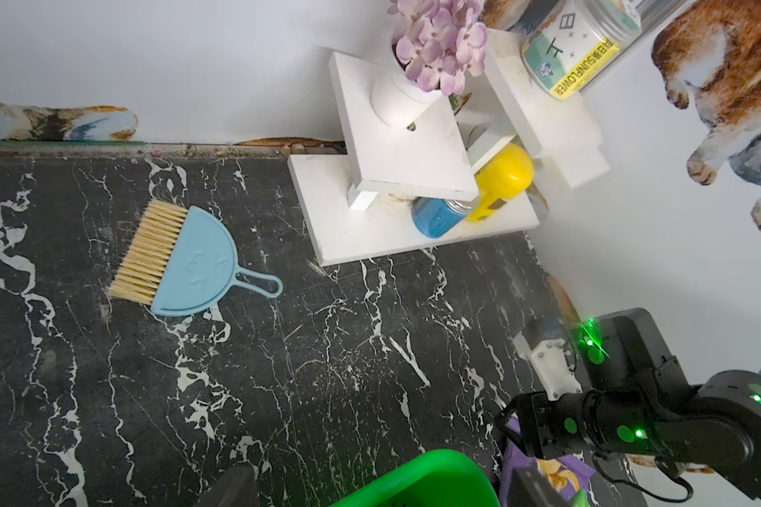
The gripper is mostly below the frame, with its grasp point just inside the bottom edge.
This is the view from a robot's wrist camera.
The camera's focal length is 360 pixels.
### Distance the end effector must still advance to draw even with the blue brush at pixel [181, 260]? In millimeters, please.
290

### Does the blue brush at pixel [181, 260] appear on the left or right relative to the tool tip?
left

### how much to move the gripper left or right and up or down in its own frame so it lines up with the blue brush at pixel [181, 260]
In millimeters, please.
left by 215 and down by 66

